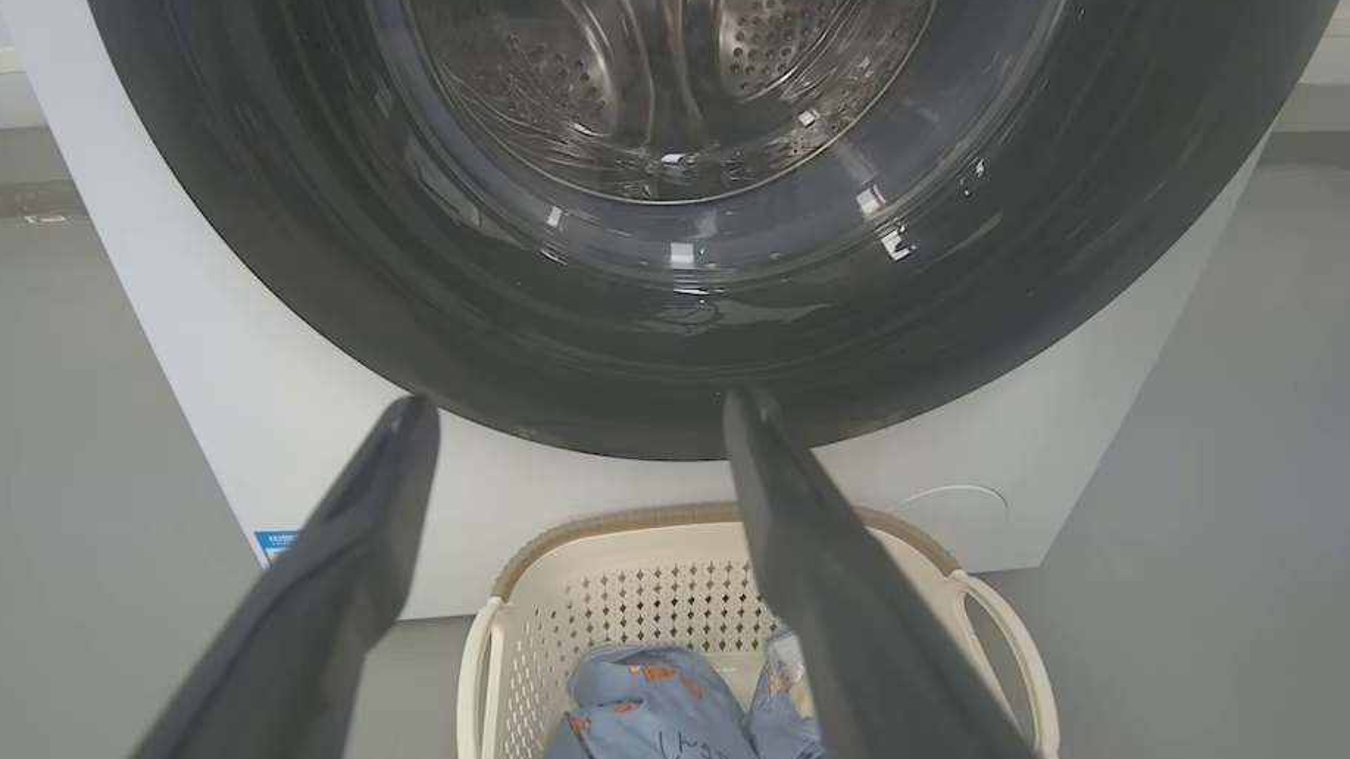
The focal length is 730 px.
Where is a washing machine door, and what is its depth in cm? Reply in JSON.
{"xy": [250, 239], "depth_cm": 31.9}
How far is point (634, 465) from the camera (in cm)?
44.9
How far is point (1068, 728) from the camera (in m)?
0.47
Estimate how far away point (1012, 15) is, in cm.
32.2
